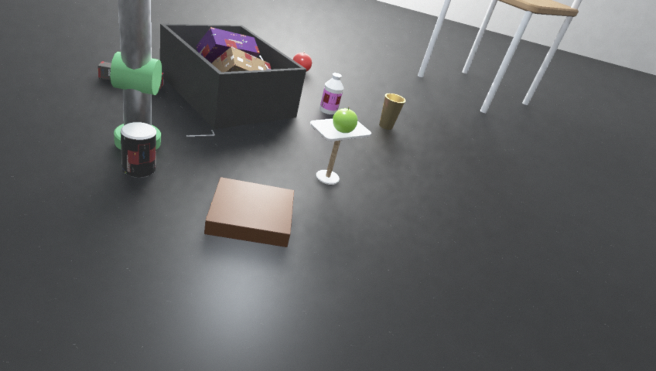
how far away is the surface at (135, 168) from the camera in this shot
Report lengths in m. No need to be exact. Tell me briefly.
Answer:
Close to 1.00 m.
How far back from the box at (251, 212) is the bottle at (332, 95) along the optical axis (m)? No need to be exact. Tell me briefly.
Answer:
0.56 m behind.
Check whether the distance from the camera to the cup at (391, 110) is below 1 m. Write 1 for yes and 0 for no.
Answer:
0
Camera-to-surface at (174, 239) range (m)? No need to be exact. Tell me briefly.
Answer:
Maybe 0.89 m.
